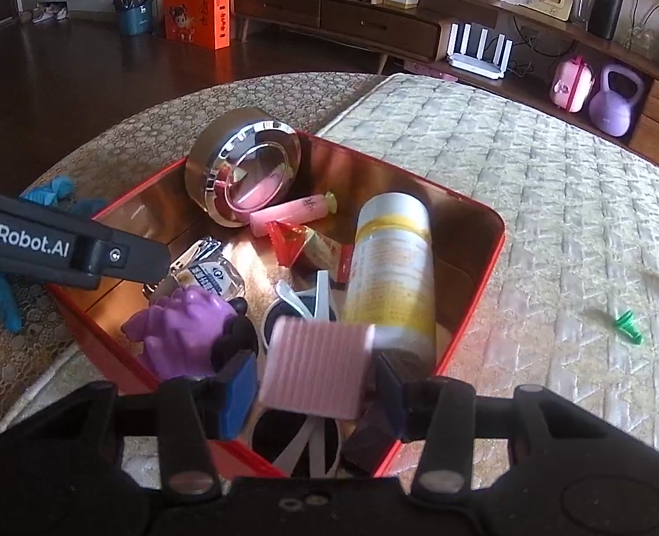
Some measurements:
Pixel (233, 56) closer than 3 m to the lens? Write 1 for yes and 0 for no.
1

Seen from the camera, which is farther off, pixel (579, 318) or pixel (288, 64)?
pixel (288, 64)

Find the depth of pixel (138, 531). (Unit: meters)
0.04 m

